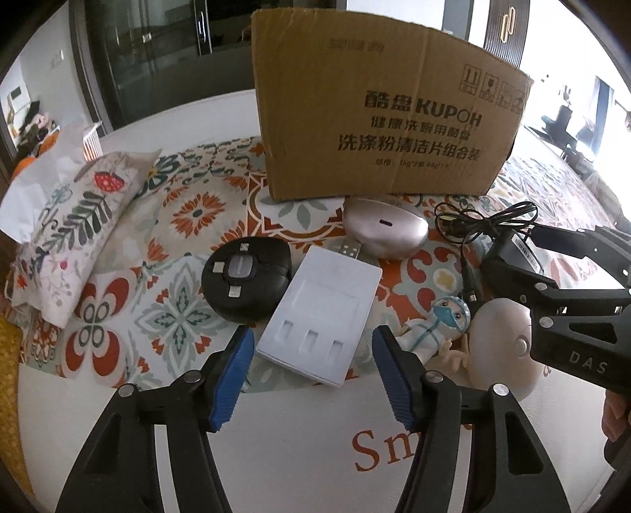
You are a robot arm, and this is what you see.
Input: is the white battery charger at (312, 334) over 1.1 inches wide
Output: yep
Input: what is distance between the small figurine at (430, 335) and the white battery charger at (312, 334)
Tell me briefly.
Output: Roughly 2.5 inches in a straight line.
